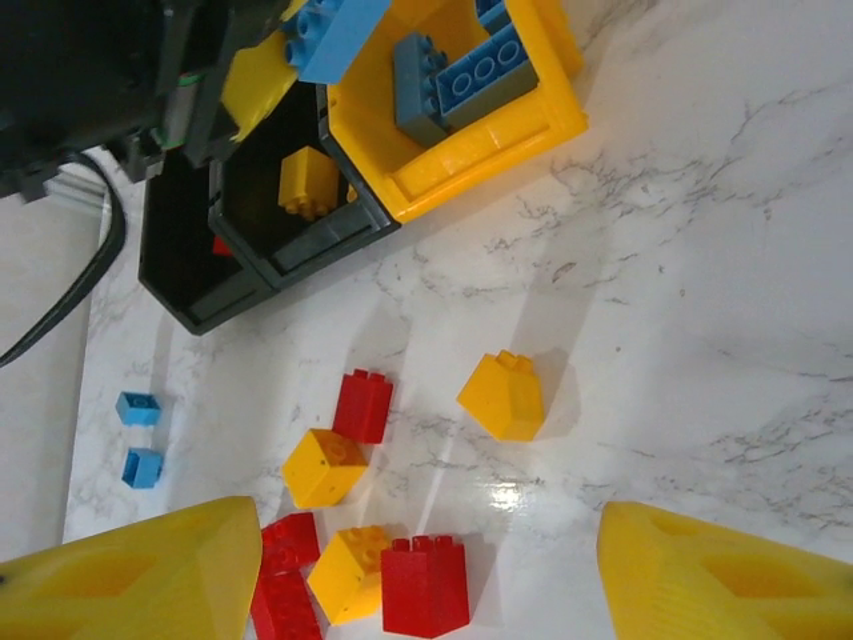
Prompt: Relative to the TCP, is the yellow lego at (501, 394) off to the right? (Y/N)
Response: Y

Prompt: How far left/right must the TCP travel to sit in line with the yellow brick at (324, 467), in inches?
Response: left by 2.5

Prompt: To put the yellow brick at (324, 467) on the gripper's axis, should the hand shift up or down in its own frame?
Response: down

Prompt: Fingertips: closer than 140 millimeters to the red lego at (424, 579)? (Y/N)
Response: N

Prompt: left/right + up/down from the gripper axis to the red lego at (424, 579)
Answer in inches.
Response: left by 0.1 and down by 5.7

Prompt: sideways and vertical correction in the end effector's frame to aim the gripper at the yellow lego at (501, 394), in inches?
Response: right by 1.3 and down by 2.3

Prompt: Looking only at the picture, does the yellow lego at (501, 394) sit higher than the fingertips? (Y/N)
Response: Y

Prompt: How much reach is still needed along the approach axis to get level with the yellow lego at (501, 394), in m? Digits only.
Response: 0.138

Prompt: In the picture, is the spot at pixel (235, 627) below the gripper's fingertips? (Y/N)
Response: Y

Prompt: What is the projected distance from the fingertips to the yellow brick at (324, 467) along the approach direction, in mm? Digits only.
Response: 177

